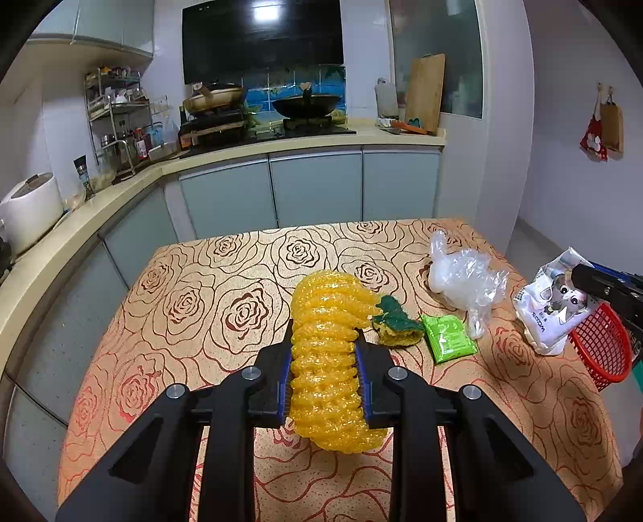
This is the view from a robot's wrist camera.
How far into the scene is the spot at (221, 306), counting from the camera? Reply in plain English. In this image, the depth of the spot at (221, 306) is roughly 30 centimetres.
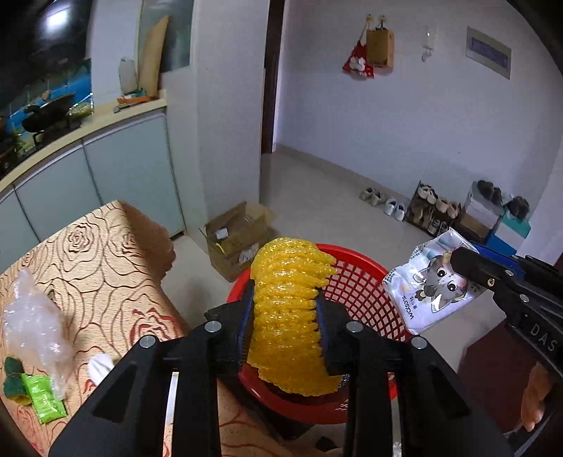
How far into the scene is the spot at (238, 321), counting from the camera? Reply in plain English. In this image, the depth of the spot at (238, 321) is roughly 8 centimetres.
